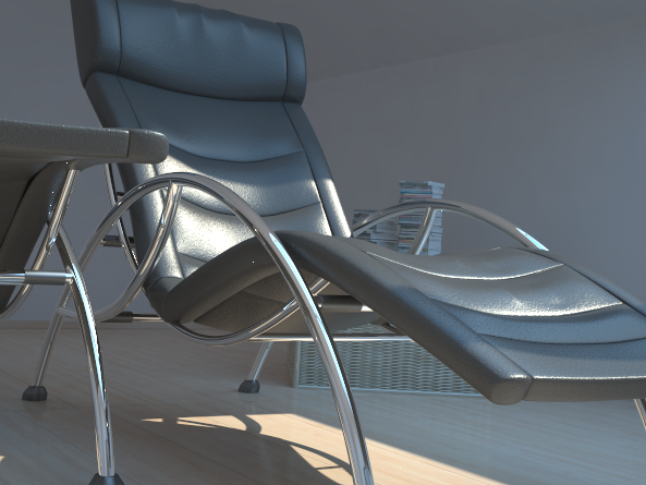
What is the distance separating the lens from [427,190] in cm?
372

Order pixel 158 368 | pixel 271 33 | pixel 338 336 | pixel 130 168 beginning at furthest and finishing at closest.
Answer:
pixel 158 368
pixel 271 33
pixel 130 168
pixel 338 336

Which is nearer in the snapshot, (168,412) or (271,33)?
(168,412)

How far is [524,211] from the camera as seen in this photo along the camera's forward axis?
431 cm

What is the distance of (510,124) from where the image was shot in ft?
14.5

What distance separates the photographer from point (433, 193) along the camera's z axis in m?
3.72

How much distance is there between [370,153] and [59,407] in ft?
9.24

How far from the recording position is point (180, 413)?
2860mm

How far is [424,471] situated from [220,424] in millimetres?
685

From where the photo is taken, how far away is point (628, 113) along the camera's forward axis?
389 cm

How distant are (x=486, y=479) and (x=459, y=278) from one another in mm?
614

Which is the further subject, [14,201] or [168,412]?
[168,412]

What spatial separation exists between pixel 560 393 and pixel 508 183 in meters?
2.97

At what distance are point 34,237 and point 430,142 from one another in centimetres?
295

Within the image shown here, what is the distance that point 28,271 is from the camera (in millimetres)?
2029

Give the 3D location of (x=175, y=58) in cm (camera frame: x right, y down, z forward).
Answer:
(-44, -55, 289)

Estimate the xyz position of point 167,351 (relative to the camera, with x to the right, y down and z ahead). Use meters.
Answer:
(-0.72, 0.50, 4.42)

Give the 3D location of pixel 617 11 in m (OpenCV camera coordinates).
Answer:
(1.17, -0.92, 3.90)

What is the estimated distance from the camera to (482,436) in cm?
280

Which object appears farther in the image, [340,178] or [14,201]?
[340,178]

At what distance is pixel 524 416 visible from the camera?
3208 millimetres

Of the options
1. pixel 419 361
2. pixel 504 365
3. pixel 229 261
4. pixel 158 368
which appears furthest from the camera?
pixel 158 368

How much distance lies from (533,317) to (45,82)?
3920 mm
